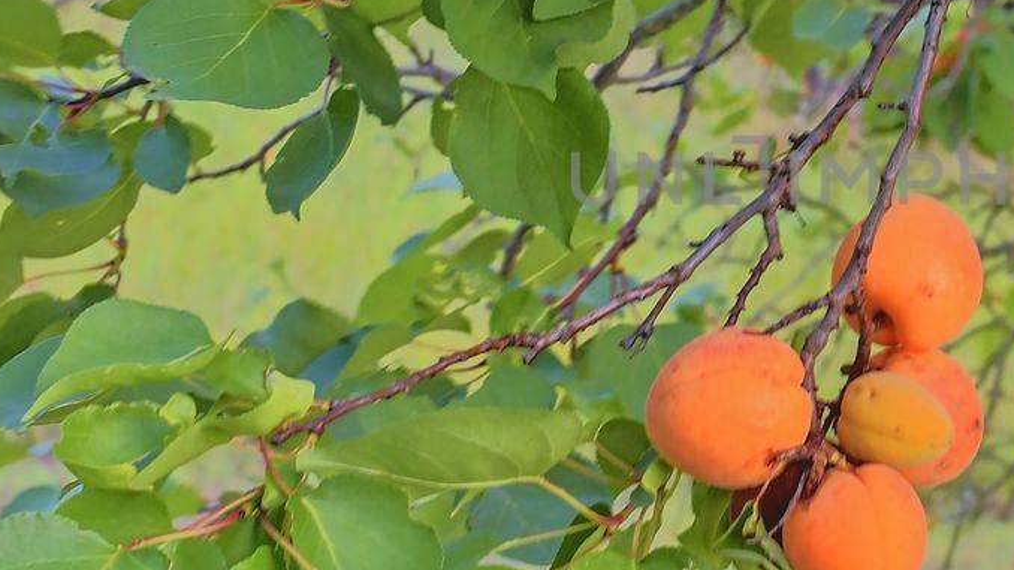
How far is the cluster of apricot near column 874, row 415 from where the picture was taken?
around 79.2 cm
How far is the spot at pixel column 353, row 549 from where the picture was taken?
around 74.7 cm
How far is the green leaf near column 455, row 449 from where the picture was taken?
around 77.0 cm
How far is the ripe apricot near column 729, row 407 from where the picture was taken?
around 76.8 cm
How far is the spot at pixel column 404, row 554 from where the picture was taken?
around 75.1 cm
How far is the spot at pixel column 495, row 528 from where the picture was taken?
around 85.9 cm
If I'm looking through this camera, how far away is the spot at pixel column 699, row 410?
around 76.7 cm
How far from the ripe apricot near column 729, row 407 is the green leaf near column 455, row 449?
around 7.3 cm
